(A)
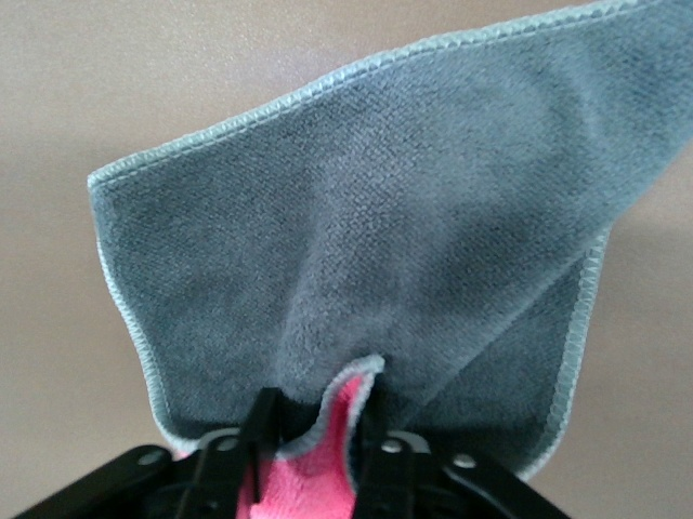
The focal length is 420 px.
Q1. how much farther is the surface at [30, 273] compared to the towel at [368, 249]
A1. 3.3 cm

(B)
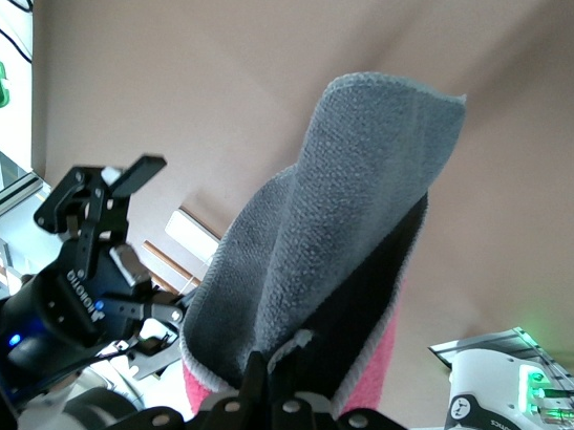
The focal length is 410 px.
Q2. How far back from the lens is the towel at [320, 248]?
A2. 16.0 cm

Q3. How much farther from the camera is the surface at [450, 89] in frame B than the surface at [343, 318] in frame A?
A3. 30.8 cm

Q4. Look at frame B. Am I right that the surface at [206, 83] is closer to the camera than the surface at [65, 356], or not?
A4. no

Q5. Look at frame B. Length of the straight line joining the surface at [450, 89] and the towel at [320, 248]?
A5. 37.3 cm

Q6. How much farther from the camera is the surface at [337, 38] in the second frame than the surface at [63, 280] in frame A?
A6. 30.7 cm

